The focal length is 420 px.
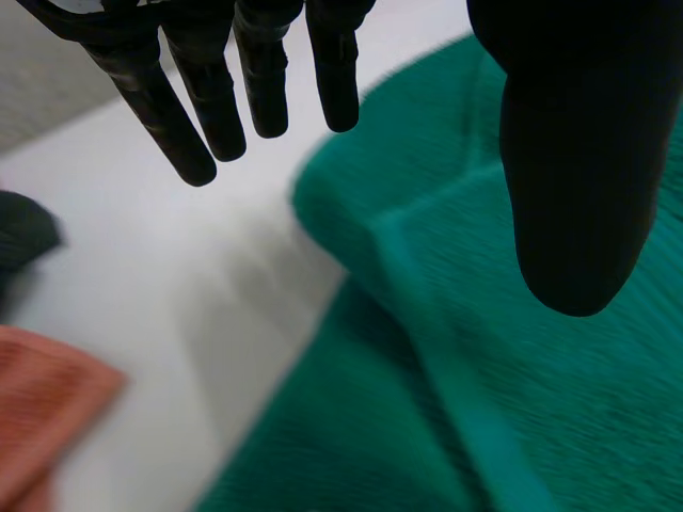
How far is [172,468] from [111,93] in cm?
50.0

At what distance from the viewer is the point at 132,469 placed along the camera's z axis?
0.597 feet

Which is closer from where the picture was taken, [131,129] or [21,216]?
[21,216]

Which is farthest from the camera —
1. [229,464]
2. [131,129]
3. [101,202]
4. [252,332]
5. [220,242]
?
[131,129]

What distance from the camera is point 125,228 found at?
30.7cm

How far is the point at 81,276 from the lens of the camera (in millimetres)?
278

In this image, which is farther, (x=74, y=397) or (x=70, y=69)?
(x=70, y=69)

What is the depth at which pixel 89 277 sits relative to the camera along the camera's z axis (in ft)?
0.909

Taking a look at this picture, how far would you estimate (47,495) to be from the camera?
17.8cm

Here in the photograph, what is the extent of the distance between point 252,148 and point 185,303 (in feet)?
0.537

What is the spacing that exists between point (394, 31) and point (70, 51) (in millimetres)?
372

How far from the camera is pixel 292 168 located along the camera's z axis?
32.5 cm

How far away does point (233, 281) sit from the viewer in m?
0.250

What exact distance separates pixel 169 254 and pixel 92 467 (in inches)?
5.29

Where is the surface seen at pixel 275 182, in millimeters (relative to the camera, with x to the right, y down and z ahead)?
(-50, -58, 315)

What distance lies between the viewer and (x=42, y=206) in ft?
1.148

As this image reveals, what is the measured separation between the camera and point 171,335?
229mm

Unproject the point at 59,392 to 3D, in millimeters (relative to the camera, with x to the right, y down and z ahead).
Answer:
(-137, 64, 201)

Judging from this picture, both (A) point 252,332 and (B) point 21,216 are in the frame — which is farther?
(B) point 21,216

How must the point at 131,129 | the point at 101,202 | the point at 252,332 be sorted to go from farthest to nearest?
the point at 131,129, the point at 101,202, the point at 252,332

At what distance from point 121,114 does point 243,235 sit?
11.30 inches

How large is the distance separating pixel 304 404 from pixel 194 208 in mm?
188

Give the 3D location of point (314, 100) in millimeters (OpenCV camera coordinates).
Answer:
(-26, -148, 389)
